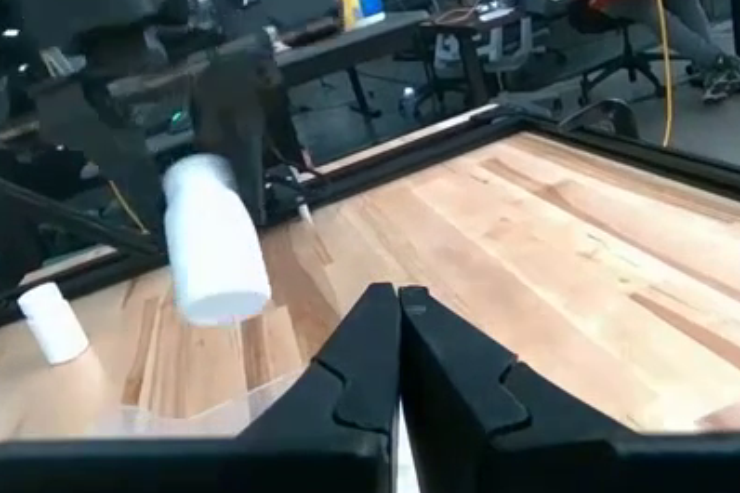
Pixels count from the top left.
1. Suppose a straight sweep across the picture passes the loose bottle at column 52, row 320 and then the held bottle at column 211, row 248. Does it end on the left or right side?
Right.
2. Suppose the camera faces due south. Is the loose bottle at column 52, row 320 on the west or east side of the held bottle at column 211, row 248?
East.
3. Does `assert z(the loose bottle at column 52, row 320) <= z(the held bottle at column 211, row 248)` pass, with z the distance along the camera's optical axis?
No.
